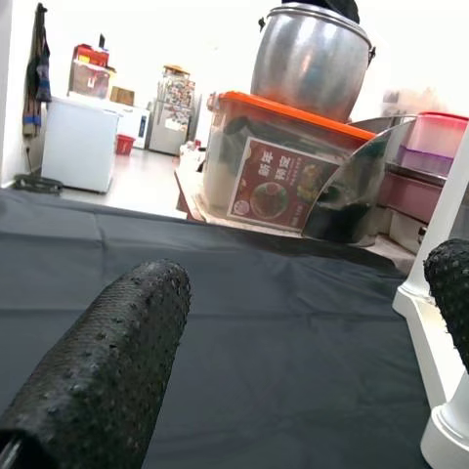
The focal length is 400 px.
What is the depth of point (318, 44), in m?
0.933
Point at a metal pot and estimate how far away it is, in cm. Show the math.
Position in the image: (311, 55)
Endpoints: (260, 42), (364, 75)
Apparent size = sqrt((364 - 260)^2 + (75 - 42)^2) = 109 px
Physical size ≈ 27.4 cm
Distance = focal length * physical size / apparent size = 400 * 27.4 / 109 = 100.6 cm
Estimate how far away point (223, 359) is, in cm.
39.2
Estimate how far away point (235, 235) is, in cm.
81.1
